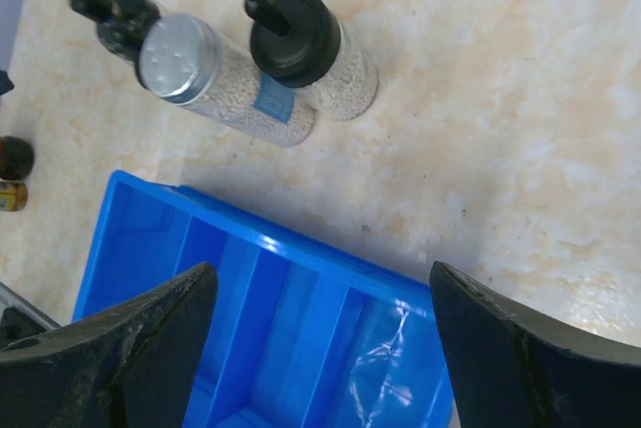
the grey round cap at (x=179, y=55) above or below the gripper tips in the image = above
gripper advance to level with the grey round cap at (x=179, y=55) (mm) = 156
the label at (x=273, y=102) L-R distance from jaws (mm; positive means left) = +43
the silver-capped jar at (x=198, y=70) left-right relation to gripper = left
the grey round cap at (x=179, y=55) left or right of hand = left
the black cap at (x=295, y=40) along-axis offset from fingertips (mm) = 175
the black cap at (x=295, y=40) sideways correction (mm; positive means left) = +21
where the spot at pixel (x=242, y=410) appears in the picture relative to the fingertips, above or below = below
